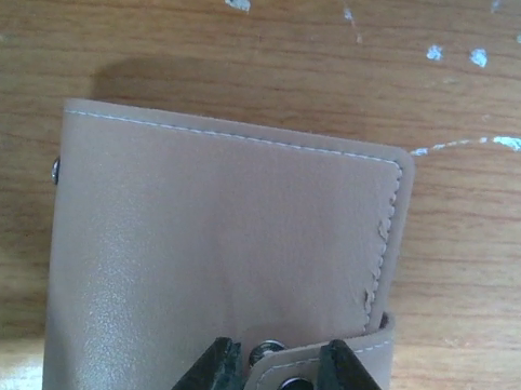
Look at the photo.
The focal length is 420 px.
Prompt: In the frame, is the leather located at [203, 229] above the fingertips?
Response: Yes.

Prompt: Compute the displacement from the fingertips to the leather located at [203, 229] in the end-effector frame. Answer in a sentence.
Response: You'd move 18 mm left, 28 mm up and 9 mm forward.

